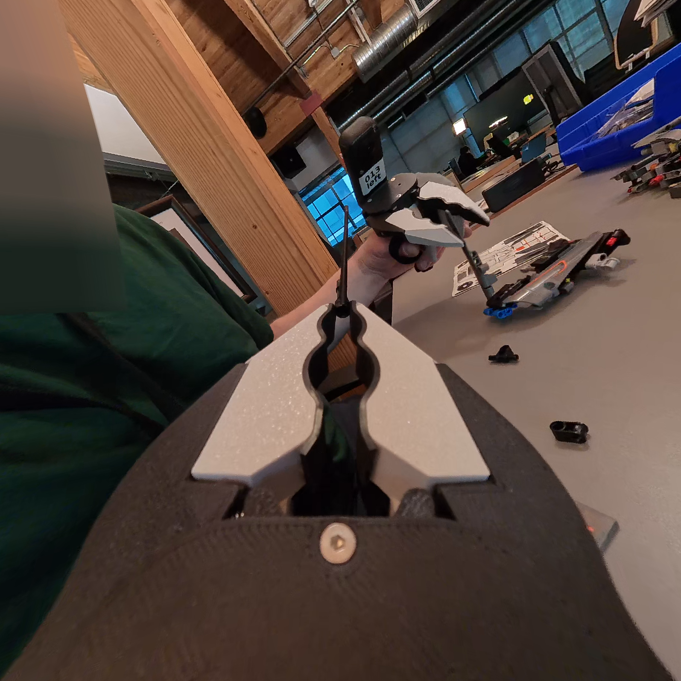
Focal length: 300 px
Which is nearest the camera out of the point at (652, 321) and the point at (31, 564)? The point at (31, 564) is nearer.
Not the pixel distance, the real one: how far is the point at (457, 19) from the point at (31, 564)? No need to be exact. It's about 667 centimetres.
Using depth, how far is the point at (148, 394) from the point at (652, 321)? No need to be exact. Roughly 35 centimetres in a straight line.
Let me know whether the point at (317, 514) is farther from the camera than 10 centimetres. yes
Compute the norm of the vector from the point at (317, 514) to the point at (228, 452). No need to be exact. Just about 18 centimetres.
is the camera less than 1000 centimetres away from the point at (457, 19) yes
